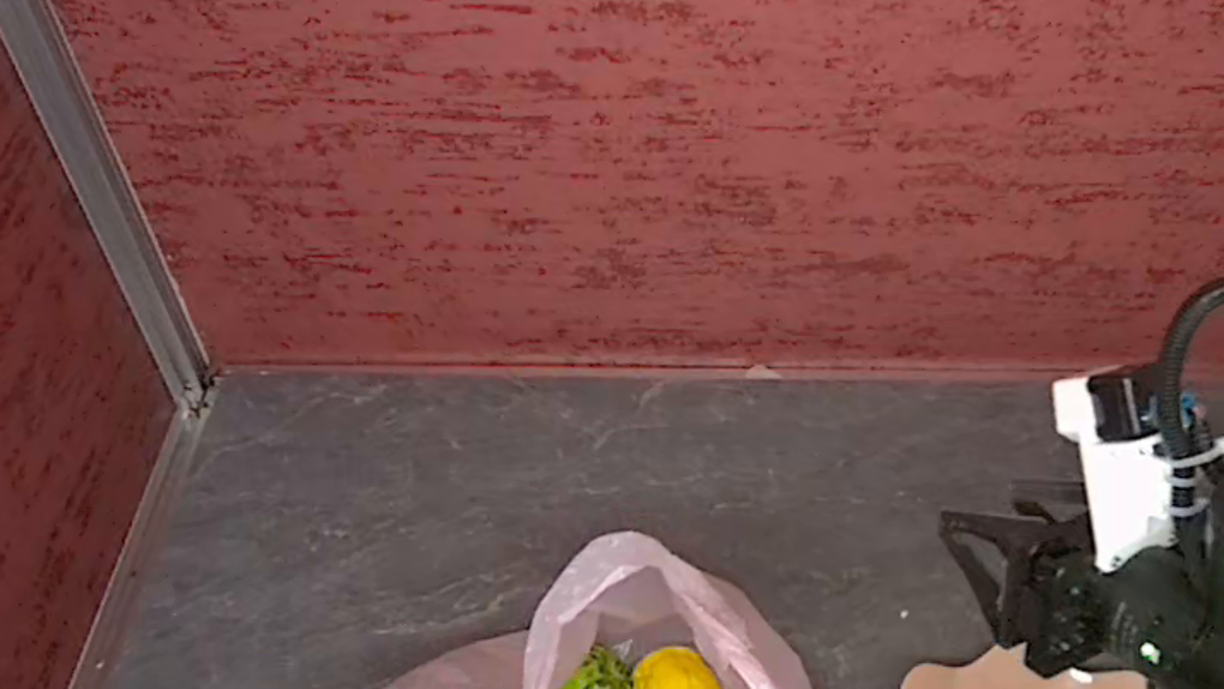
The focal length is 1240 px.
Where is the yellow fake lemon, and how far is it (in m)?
(674, 686), 0.940 m
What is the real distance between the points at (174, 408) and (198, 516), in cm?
18.6
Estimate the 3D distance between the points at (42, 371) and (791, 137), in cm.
65.0
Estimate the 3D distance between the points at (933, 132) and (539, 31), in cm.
33.6
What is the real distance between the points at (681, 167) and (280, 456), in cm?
46.7
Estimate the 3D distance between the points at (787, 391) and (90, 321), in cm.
63.7
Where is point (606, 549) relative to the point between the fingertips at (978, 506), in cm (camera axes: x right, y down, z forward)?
-21.5, 3.0, 14.5
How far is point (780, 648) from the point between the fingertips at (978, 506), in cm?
34.1
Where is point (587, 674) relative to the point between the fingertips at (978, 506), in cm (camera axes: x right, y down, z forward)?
-24.2, 13.0, 27.2
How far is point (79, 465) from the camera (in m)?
1.088
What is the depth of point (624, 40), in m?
0.983
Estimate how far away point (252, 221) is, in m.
1.136
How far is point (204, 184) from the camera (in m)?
1.105
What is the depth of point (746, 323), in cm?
122.2
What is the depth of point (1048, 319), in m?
1.213
